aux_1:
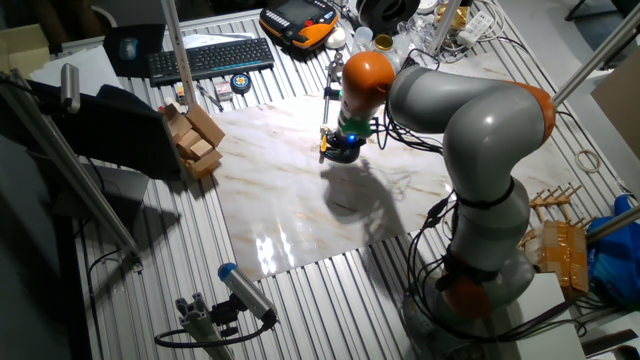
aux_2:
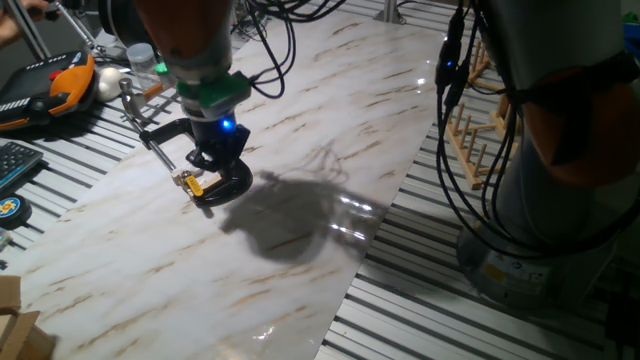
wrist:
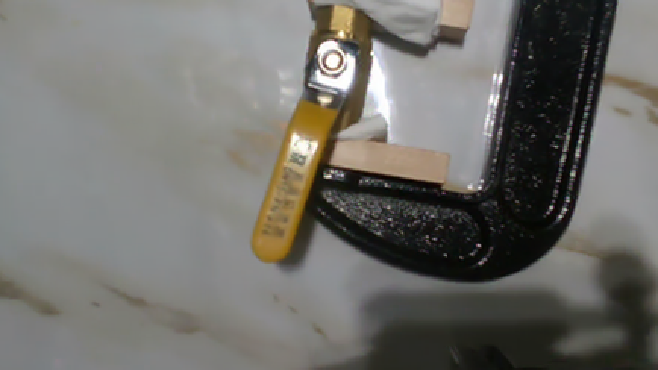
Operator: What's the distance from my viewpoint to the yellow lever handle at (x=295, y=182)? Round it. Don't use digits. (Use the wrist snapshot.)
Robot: twenty-eight centimetres
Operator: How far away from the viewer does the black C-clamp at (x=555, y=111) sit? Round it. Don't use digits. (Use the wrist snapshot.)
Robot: thirty-three centimetres
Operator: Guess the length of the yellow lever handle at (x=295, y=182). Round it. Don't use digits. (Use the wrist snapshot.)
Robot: seven centimetres
